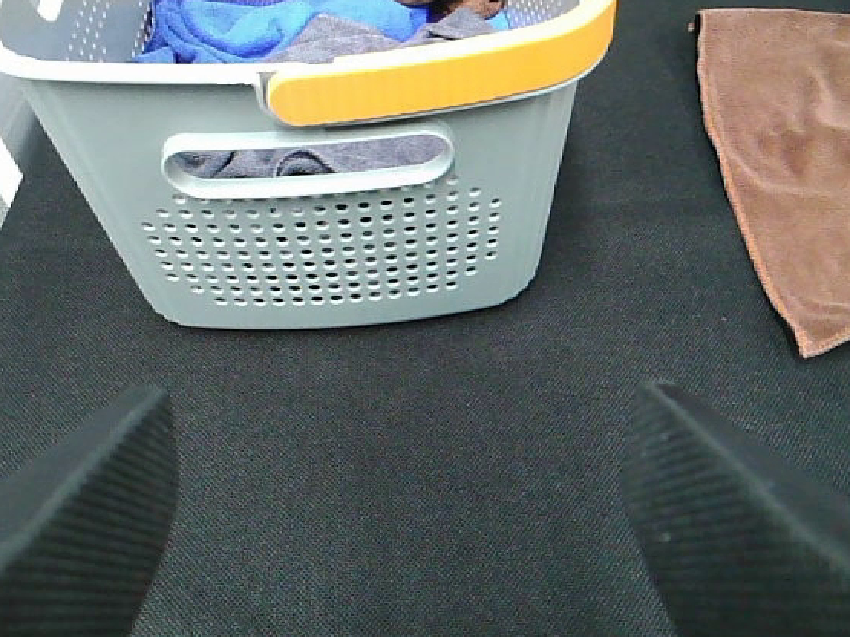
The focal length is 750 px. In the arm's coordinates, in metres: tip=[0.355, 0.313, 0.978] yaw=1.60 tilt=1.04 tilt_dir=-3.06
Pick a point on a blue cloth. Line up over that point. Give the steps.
Blue cloth: at (198, 28)
Where the gripper would land: below the image
Error right in the image ≈ -0.139 m
Error up in the image ≈ 0.362 m
Image right, in the arm's axes = (cos(yaw), sin(yaw)) = (cos(1.60), sin(1.60)) = (-0.029, 1.000)
Image up, in the arm's axes = (-sin(yaw), cos(yaw)) = (-1.000, -0.029)
Move = error right · image right + error up · image up = -0.139 · (-0.029, 1.000) + 0.362 · (-1.000, -0.029) = (-0.358, -0.149) m
New position = tip + move = (0.355, 0.313) + (-0.358, -0.149) = (-0.003, 0.164) m
Length of the move = √((-0.358)² + (-0.149)²) = 0.388 m
Lined up to begin with (within 0.02 m)? 0.388 ≥ 0.02, so no
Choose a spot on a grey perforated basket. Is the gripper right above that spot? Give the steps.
Grey perforated basket: at (440, 236)
Where the gripper would land: below the image
Error right in the image ≈ 0.009 m
Error up in the image ≈ 0.182 m
Image right, in the arm's axes = (cos(yaw), sin(yaw)) = (cos(1.60), sin(1.60)) = (-0.029, 1.000)
Image up, in the arm's axes = (-sin(yaw), cos(yaw)) = (-1.000, -0.029)
Move = error right · image right + error up · image up = 0.009 · (-0.029, 1.000) + 0.182 · (-1.000, -0.029) = (-0.182, 0.004) m
New position = tip + move = (0.355, 0.313) + (-0.182, 0.004) = (0.173, 0.317) m
Length of the move = √((-0.182)² + 0.004²) = 0.182 m
Lined up (within 0.02 m)? 0.182 ≥ 0.02, so no
